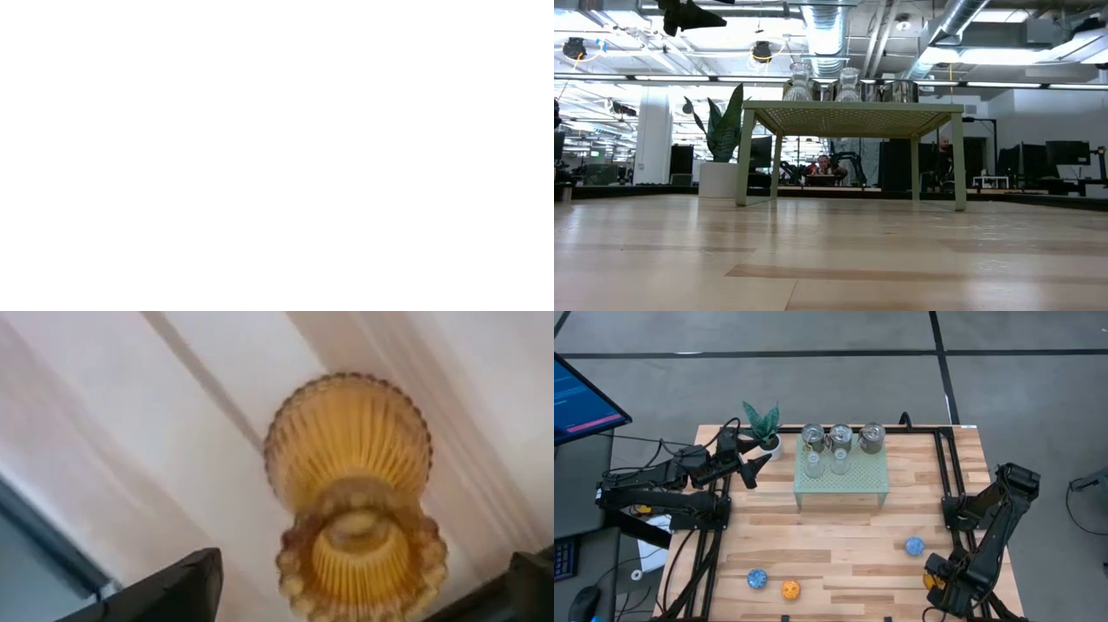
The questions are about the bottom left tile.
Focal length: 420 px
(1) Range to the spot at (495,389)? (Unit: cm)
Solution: 16.2 centimetres
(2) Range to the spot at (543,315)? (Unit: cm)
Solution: 15.1 centimetres
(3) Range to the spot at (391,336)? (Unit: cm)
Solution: 16.2 centimetres
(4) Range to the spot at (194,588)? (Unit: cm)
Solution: 9.0 centimetres
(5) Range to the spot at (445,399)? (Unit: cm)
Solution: 16.6 centimetres
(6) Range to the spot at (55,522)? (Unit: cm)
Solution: 20.8 centimetres
